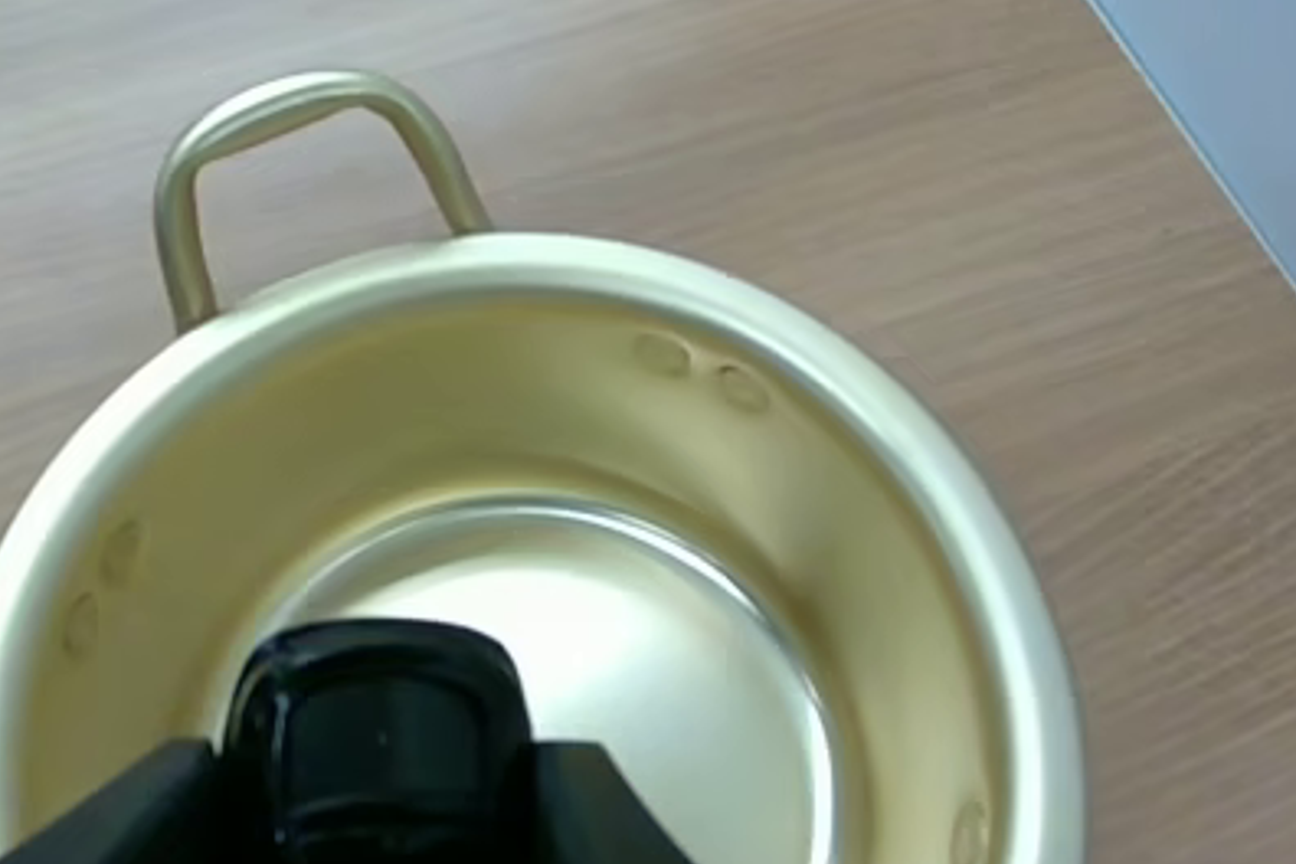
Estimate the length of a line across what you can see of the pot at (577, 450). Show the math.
Actual size ~ 15.9 cm
Edges: (54, 462), (1054, 633)
Size in the image = sqrt((1054 - 54)**2 + (633 - 462)**2) = 1015 px
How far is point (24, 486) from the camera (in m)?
0.279
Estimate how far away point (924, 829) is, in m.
0.192
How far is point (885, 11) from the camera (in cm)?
33.4
